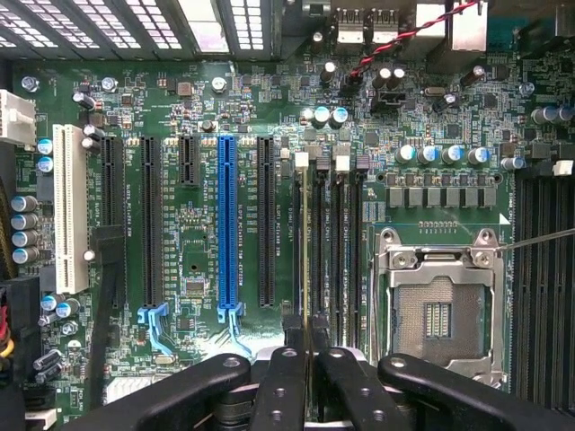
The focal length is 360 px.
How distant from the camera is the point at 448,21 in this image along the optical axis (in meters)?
0.17

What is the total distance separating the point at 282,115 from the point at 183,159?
0.190ft

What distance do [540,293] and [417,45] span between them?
0.15m

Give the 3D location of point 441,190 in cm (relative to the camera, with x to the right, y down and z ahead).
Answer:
(8.5, -1.6, 19.3)

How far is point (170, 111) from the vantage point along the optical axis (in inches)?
7.51

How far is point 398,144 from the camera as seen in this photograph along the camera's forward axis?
19.5 centimetres

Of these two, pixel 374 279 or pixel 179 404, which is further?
pixel 374 279

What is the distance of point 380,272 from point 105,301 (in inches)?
5.73

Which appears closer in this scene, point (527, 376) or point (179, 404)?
point (179, 404)

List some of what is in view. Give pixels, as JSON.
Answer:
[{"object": "ram", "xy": [305, 259]}]

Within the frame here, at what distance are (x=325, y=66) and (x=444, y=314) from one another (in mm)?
149

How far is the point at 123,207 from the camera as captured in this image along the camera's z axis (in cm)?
19.1

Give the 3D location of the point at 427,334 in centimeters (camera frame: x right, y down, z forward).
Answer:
(7.9, 6.4, 19.6)

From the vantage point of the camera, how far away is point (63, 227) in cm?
17.7

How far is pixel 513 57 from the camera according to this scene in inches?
7.71

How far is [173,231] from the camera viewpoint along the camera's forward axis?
0.19 meters

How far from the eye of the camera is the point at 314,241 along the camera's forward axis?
0.19 metres

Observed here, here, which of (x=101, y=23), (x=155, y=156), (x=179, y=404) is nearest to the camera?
(x=179, y=404)
